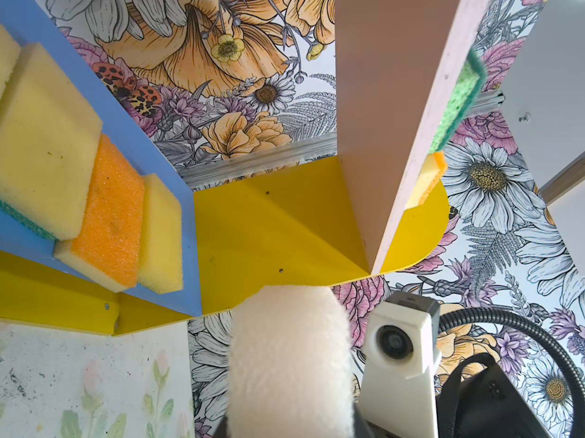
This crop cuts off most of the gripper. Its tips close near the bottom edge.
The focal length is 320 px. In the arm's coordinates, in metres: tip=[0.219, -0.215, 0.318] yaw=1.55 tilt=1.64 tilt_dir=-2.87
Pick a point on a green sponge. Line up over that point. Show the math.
Green sponge: at (473, 75)
Going straight down, the gripper lands: left of the image
Error right in the image ~ -0.087 m, after correcting for the viewing angle (in raw pixels, the point is right of the landing spot)
Error up in the image ~ 0.082 m
Image right, in the arm's axes = (cos(yaw), sin(yaw)) = (cos(1.55), sin(1.55)) = (0.021, 1.000)
Image up, in the arm's axes = (-sin(yaw), cos(yaw)) = (-1.000, 0.021)
Move = error right * image right + error up * image up = -0.087 * (0.021, 1.000) + 0.082 * (-1.000, 0.021) = (-0.084, -0.085) m
Target = tip + move = (0.219, -0.215) + (-0.084, -0.085) = (0.135, -0.300) m
Distance to move = sqrt((-0.084)**2 + (-0.085)**2) = 0.120 m
Already lined up (within 0.02 m)? 0.120 >= 0.02, so no
